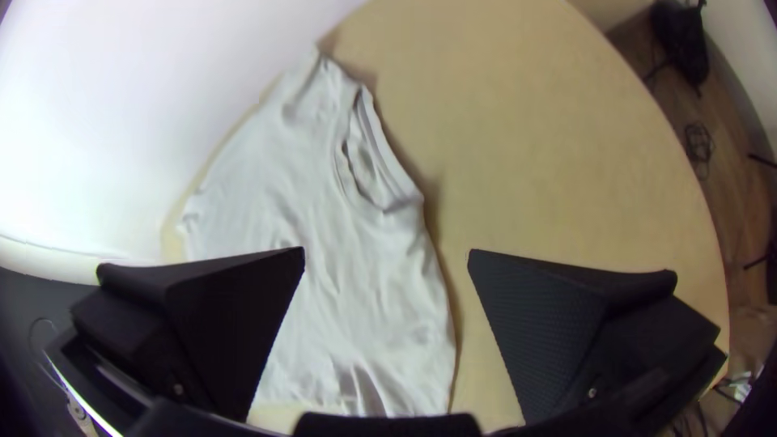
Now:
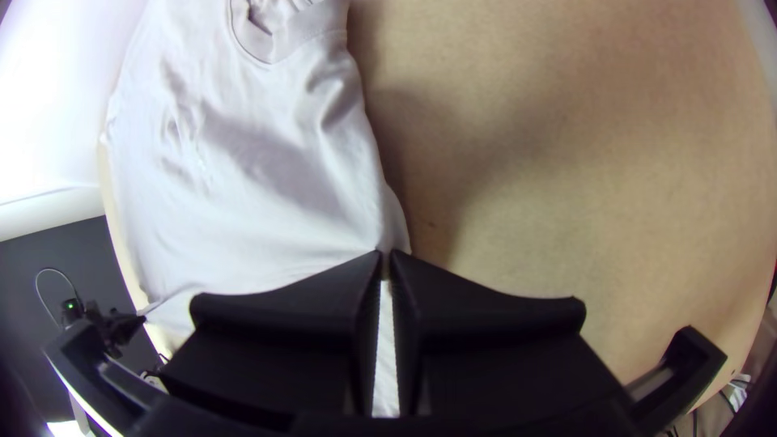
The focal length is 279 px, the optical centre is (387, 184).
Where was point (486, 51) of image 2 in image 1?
[497, 222]
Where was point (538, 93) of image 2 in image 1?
[522, 240]
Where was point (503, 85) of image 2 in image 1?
[506, 239]
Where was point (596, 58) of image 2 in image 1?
[552, 216]
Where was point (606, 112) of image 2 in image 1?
[557, 242]
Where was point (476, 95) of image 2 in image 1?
[493, 245]
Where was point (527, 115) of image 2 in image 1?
[517, 251]
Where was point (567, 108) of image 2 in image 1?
[536, 245]
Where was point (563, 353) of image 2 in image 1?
on the gripper
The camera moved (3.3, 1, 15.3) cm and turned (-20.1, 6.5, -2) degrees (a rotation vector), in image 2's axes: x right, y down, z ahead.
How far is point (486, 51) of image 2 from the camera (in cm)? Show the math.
Same point in image 1: (497, 222)
Lens distortion: too large to triangulate
Depth ≈ 11.3 cm
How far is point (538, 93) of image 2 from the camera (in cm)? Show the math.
Same point in image 1: (522, 240)
Lens distortion: too large to triangulate
Depth ≈ 10.7 cm
